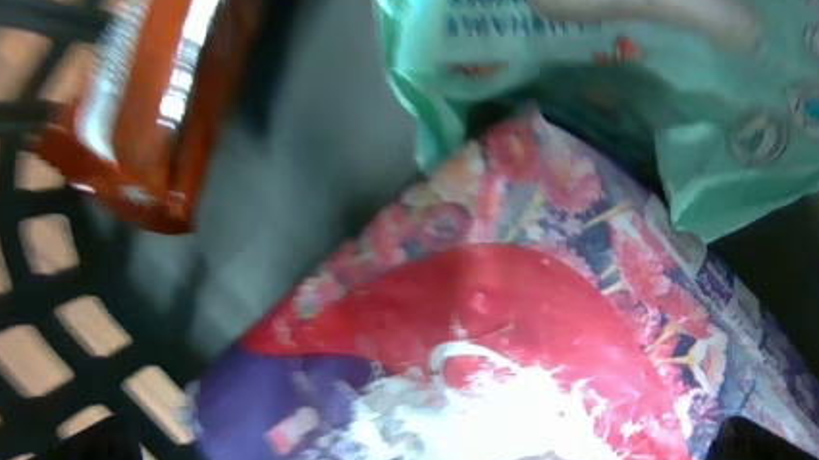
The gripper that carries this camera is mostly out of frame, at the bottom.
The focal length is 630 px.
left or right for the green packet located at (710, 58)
Easy: right.

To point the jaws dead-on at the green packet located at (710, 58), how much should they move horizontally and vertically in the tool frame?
You'd move 2.4 in to the right and 1.9 in up.

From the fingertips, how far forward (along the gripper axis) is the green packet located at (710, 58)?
Estimated 2.4 in.

